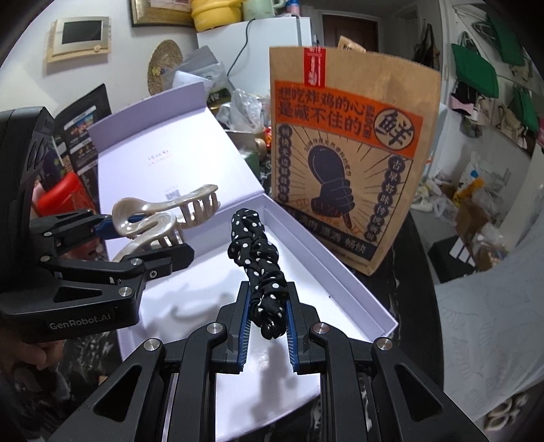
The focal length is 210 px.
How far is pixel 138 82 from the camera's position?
480mm

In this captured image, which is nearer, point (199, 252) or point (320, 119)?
point (320, 119)

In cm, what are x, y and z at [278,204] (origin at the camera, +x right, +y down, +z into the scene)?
(1.3, -3.4, 25.5)

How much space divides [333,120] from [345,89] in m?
0.03

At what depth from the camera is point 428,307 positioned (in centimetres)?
18.4

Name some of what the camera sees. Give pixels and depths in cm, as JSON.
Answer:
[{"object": "polka-dot scrunchie", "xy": [257, 261], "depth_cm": 12.6}, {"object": "open box", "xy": [343, 268], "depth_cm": 17.7}]

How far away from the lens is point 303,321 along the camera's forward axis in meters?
0.08

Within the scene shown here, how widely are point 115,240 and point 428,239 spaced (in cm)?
155.2

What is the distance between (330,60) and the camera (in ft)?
0.38

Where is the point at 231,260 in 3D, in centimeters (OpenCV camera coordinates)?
(-4.5, 3.6, 25.5)

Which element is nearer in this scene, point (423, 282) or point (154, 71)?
point (423, 282)

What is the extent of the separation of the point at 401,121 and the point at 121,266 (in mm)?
203

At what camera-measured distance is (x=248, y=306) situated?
95mm

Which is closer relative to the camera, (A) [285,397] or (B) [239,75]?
(A) [285,397]

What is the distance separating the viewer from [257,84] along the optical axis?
2.391 ft

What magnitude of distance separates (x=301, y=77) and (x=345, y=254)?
19.0 centimetres

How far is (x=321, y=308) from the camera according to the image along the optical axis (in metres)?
0.20

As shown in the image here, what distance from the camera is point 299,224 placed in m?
0.22
